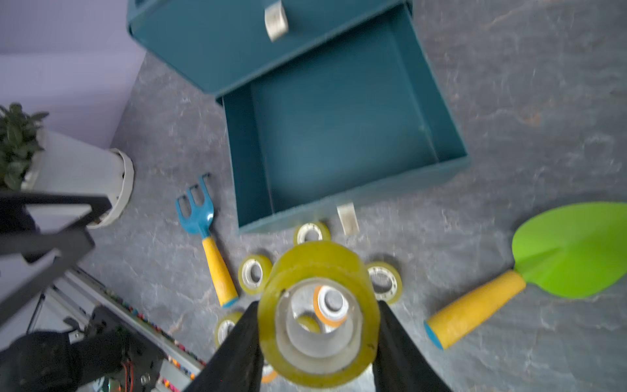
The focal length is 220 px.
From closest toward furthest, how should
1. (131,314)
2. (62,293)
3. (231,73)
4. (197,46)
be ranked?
(197,46), (231,73), (131,314), (62,293)

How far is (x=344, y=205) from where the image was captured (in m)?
0.181

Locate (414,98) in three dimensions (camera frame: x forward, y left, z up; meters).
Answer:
(0.212, -0.096, 0.083)

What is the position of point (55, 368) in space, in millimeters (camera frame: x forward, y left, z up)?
(283, 334, -214)

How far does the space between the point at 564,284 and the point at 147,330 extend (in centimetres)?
55.8

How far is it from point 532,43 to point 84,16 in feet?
2.637

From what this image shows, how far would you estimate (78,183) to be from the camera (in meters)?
0.394

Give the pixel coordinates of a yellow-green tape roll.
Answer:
[319, 264]

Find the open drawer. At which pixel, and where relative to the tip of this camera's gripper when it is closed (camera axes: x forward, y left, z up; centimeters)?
[340, 135], offset (13.6, -2.6, 10.5)

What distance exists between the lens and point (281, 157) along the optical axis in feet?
0.822

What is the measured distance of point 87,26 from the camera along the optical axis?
1.560 ft

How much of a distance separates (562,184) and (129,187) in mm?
680

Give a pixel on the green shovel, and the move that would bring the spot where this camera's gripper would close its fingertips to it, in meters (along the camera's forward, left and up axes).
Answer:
[573,251], offset (0.113, -0.246, -0.003)

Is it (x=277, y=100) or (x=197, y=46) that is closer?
(x=197, y=46)

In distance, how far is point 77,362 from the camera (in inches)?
12.25

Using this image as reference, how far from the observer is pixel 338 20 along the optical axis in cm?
16.7

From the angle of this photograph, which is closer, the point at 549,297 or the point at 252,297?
the point at 549,297

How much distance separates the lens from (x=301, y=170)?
0.239 m

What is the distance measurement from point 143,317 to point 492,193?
1.814 feet

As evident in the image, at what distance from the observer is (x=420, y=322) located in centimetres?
24.3
